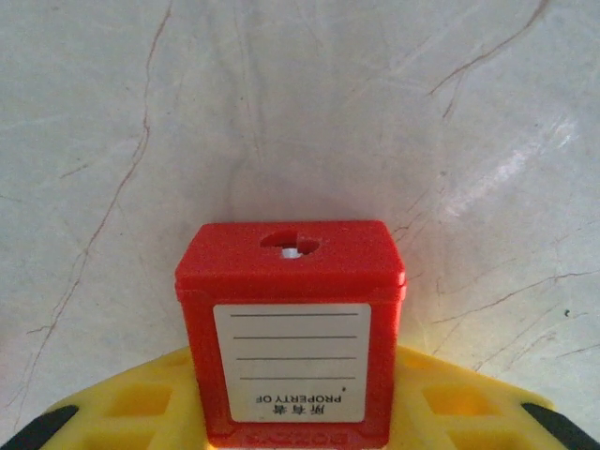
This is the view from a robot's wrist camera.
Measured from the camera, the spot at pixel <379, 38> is 0.062 m away.
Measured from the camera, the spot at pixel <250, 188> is 0.074 m away.
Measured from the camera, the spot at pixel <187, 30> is 0.062 m away.
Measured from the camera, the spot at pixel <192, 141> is 0.071 m away.
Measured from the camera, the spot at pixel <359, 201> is 0.074 m away.
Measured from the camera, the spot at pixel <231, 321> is 0.064 m away.
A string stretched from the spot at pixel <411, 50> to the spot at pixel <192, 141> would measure 0.043 m.
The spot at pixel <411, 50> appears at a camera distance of 0.062 m.
